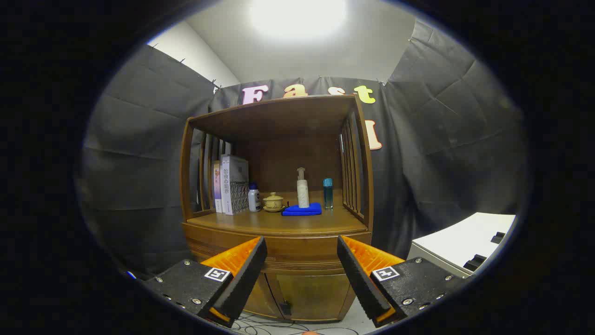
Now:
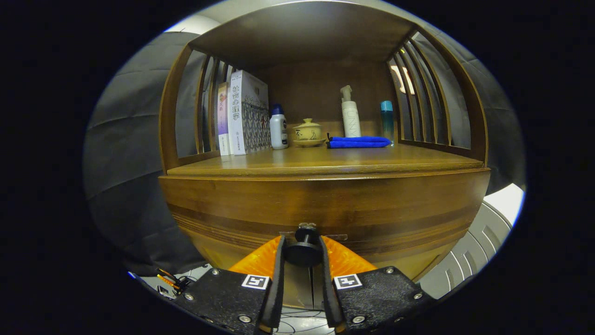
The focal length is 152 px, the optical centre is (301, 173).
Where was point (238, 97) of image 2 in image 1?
[227, 178]
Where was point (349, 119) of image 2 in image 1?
[300, 194]
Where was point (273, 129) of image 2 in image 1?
[250, 199]
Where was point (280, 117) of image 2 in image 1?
[254, 192]
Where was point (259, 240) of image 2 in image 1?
hidden
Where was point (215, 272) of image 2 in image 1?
on the gripper
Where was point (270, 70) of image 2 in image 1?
[251, 145]
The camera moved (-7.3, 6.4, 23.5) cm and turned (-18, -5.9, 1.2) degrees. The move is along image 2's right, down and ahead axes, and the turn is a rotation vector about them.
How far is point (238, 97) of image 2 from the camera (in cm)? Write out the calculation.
Match in image 1: (227, 178)
Lens distortion: too large to triangulate
Estimated depth ≈ 28.9 cm
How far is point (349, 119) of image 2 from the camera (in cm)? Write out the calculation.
Match in image 1: (300, 194)
Lens distortion: too large to triangulate
Estimated depth ≈ 37.2 cm
